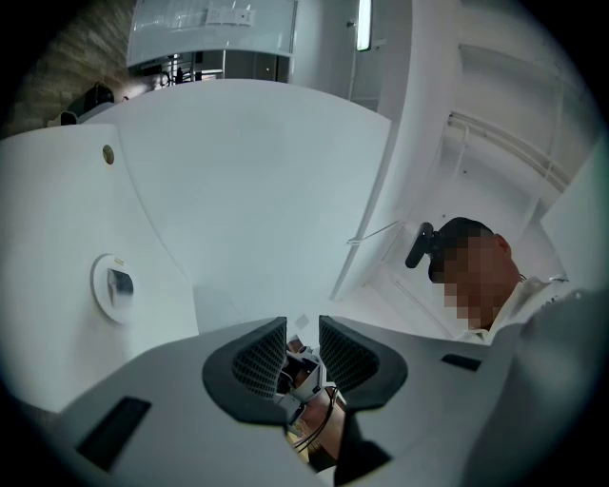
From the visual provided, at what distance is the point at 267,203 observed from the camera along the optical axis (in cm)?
68.1

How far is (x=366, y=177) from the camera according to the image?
95.3cm

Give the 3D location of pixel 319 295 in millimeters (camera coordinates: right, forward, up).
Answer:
(200, 1883, -692)

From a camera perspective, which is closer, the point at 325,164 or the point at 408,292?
the point at 325,164

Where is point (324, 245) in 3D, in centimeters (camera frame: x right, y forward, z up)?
(17.2, 119.9, -1.1)

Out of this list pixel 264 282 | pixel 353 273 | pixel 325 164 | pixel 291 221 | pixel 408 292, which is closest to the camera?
pixel 325 164

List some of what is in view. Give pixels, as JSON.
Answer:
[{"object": "plate", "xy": [101, 297]}]

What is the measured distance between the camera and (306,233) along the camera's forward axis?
0.976 m

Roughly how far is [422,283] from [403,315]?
75.3 centimetres

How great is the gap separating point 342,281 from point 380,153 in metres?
1.520

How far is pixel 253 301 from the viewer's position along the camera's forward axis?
1.135 meters

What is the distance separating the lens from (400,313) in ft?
7.568

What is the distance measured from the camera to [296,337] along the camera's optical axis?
79.65 inches

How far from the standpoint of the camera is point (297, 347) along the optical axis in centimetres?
196.1

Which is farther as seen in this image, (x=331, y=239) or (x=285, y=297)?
(x=285, y=297)

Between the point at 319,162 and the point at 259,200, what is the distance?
36.7 centimetres

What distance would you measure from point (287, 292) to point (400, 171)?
155.0 cm

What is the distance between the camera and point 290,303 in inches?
61.22
